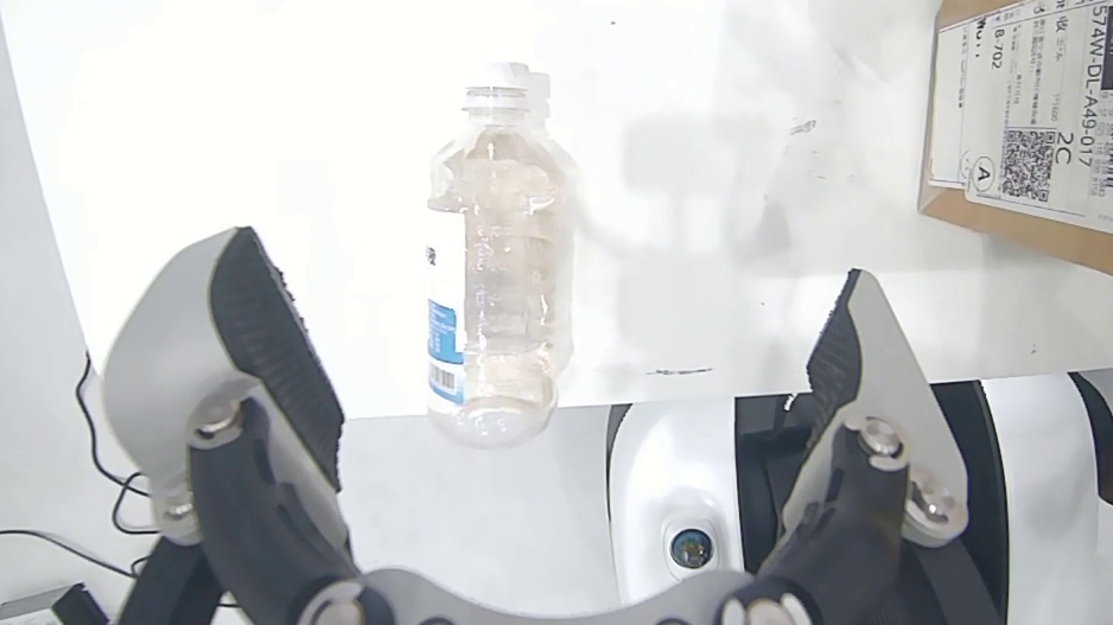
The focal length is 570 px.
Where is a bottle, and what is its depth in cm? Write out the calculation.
Location: (500, 204)
Opposite edges: (498, 64), (498, 446)
Apparent size = 446 - 64 = 382 px
True size: about 18.9 cm
Depth = focal length * true size / apparent size = 570 * 18.9 / 382 = 28.2 cm
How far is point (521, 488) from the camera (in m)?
1.049
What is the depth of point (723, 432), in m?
0.632
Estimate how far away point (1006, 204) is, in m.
0.225
